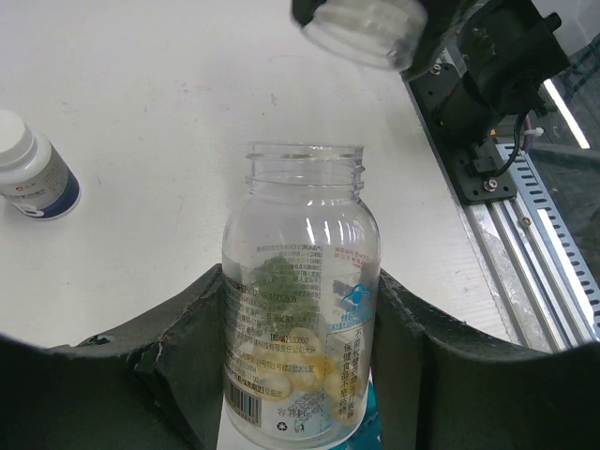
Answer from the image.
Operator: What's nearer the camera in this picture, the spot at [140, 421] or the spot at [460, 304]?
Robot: The spot at [140, 421] is nearer the lens.
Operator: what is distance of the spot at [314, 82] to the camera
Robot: Close to 42.4 centimetres.
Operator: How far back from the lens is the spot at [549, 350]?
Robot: Approximately 34.0 centimetres.
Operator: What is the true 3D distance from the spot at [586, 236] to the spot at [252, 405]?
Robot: Around 44.3 centimetres, point to point.
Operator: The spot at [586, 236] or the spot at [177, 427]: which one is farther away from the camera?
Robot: I think the spot at [586, 236].
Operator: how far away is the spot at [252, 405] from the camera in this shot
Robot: 10.8 centimetres, roughly.
